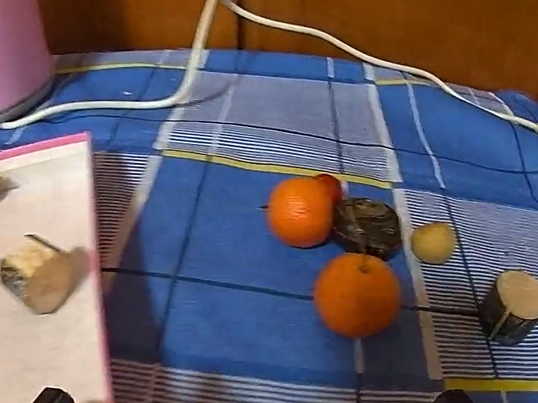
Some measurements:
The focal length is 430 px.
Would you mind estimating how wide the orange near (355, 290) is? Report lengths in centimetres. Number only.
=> 4.1
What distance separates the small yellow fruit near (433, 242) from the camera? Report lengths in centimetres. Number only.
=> 23.7
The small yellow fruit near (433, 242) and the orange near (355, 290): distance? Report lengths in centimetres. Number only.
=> 7.7
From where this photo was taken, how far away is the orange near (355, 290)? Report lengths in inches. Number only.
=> 7.6
